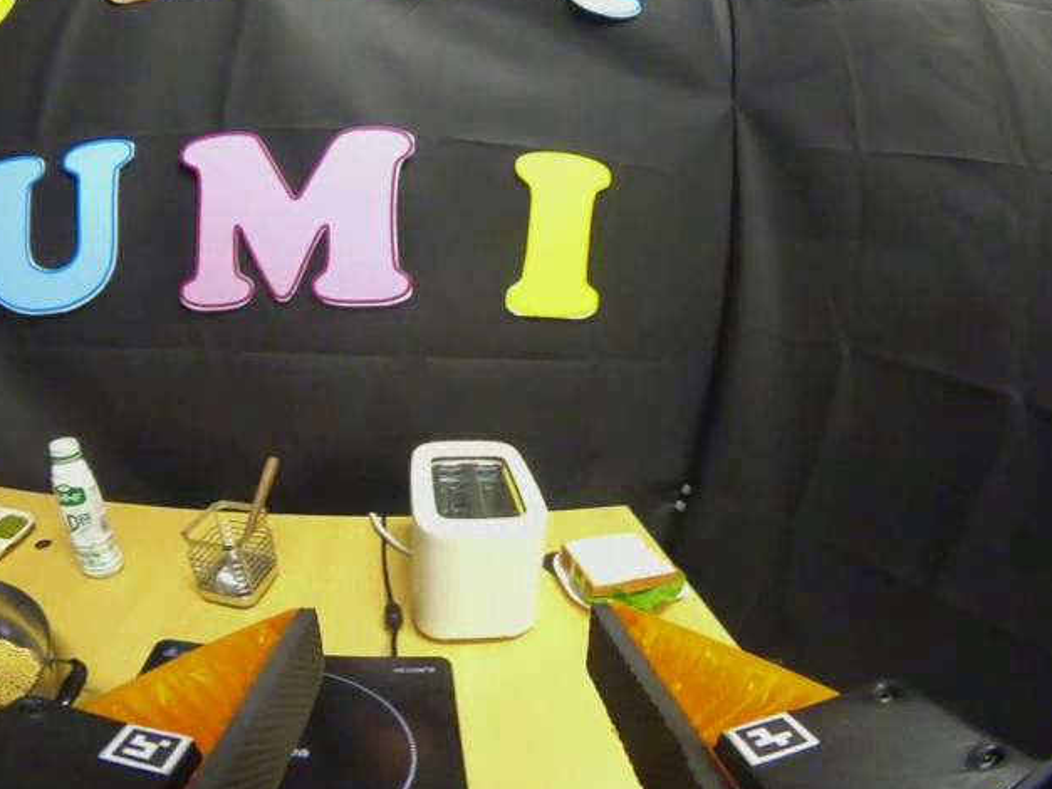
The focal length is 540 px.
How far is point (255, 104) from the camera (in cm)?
73.9
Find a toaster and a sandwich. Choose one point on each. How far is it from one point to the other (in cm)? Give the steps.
Toaster: at (480, 512), depth ≈ 51.8 cm
Sandwich: at (614, 568), depth ≈ 56.2 cm
Offset in the image plane ≈ 18.6 cm
Depth offset = 56.2 - 51.8 = 4.4 cm
Straight-line distance = √(offset in the image plane² + depth offset²) = √(18.6² + 4.4²) = 19.1 cm
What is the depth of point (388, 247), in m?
0.845
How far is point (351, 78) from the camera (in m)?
0.759
